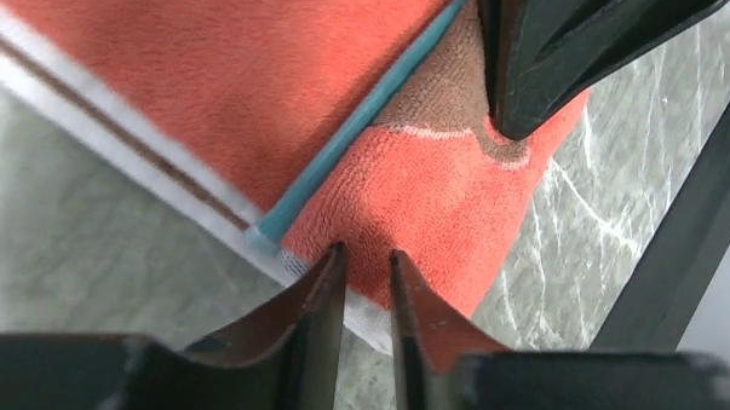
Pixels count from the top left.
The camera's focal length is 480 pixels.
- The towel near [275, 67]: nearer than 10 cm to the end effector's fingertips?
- yes
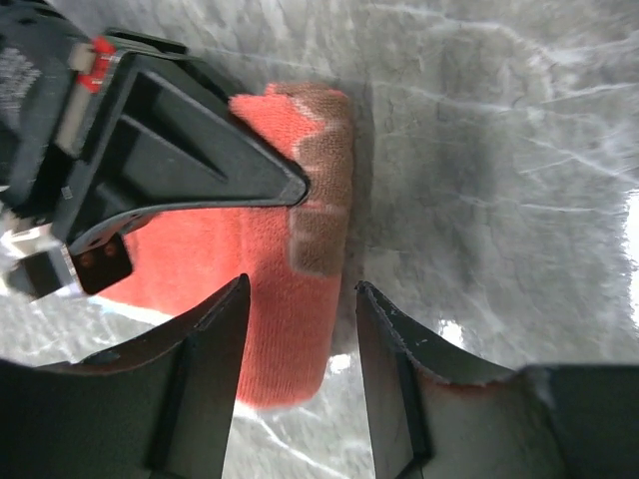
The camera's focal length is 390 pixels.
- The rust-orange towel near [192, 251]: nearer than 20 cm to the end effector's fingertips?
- yes
